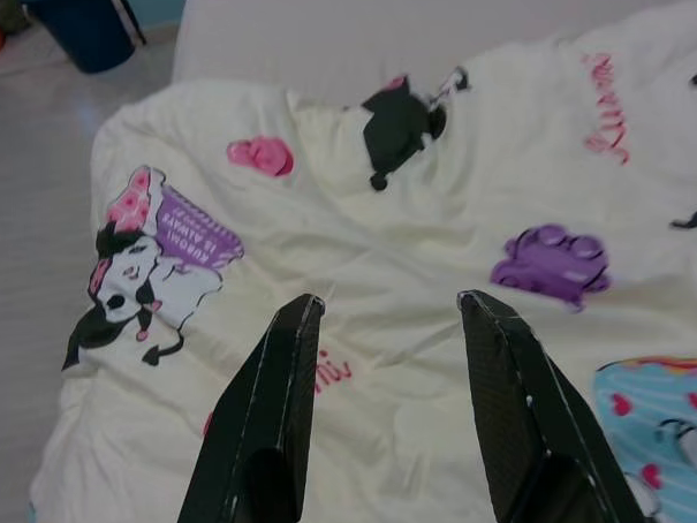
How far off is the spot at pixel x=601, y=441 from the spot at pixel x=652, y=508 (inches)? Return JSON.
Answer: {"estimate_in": 11.2}
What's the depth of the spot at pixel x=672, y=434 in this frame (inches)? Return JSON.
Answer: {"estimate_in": 11.5}
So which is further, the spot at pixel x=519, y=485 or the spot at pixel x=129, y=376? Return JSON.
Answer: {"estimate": "spot at pixel x=129, y=376"}
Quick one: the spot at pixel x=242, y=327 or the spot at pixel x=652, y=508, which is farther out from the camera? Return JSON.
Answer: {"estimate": "spot at pixel x=242, y=327"}
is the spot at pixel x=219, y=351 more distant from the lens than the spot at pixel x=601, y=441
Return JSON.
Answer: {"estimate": true}
